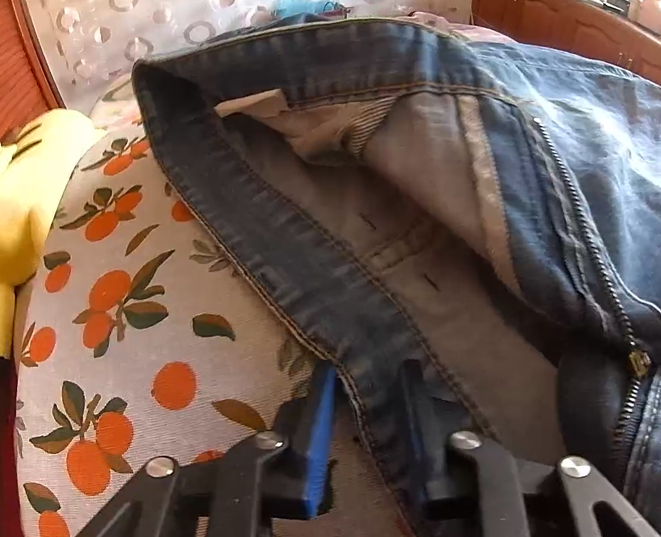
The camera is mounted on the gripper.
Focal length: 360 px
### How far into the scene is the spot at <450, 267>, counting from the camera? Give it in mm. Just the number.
139

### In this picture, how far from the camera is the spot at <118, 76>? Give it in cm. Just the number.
143.4

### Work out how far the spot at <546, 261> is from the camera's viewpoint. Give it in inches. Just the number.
4.1

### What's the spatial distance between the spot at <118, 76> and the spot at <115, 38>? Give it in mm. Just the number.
219

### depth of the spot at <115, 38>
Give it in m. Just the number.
1.270

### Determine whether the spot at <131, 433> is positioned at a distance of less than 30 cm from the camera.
Yes

